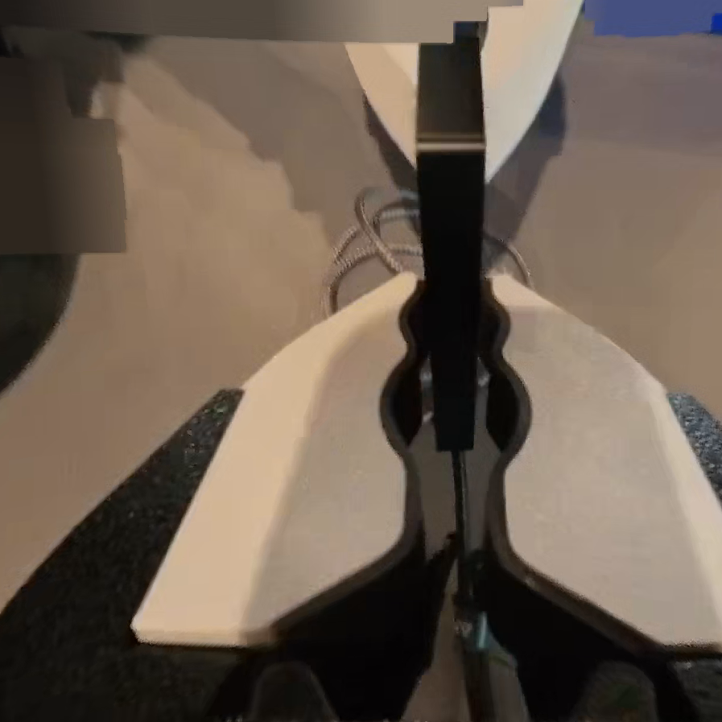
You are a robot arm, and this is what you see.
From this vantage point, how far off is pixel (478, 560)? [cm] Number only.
23.1
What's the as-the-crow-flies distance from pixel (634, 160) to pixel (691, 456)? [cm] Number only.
26.0
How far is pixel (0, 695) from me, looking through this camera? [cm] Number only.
6.5
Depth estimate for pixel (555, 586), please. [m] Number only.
0.067
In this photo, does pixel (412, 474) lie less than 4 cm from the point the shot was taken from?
Nope
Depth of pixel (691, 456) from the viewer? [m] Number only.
0.080
